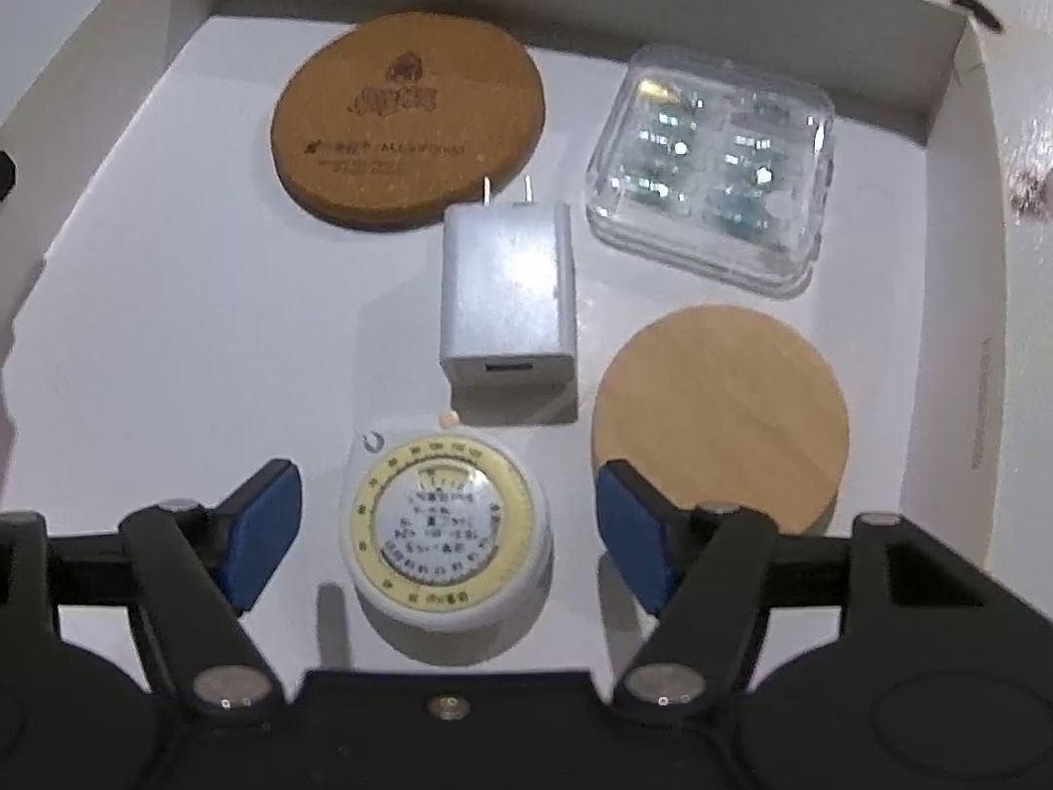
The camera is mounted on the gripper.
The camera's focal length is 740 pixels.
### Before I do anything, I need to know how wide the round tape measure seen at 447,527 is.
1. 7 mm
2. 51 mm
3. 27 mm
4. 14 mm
2.

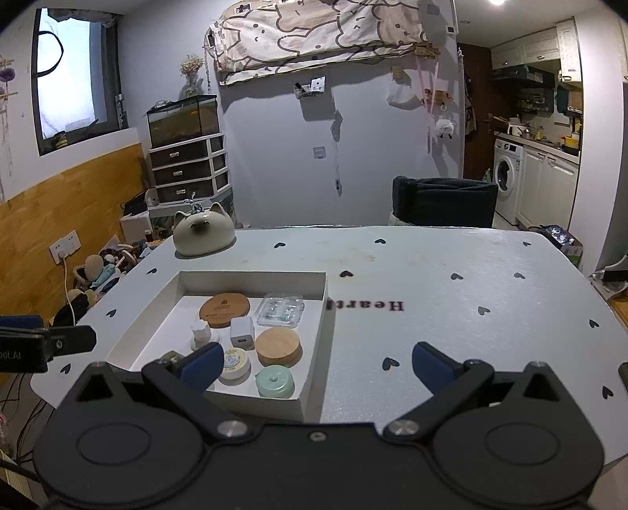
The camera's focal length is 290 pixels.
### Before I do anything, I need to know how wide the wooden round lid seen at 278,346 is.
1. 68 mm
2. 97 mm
1.

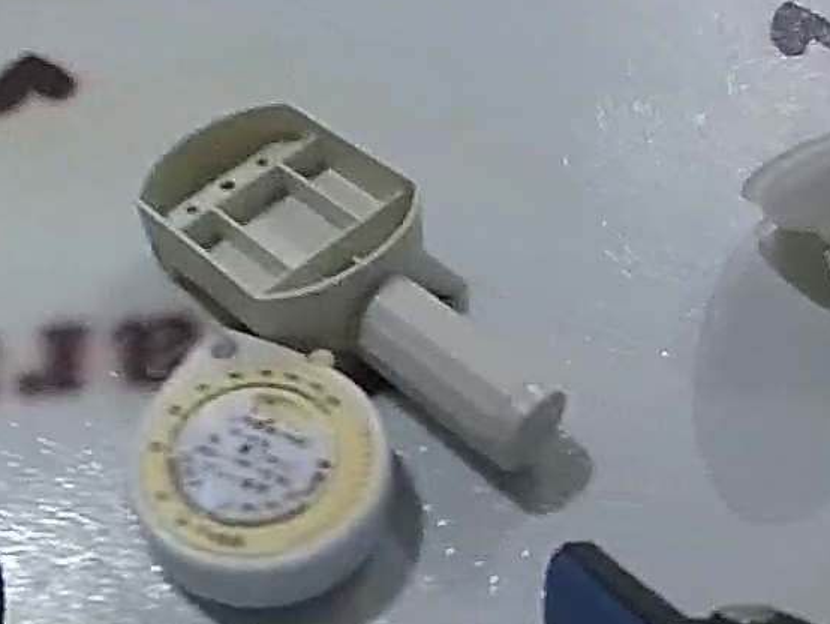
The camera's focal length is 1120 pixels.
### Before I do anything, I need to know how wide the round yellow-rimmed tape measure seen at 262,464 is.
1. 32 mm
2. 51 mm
2.

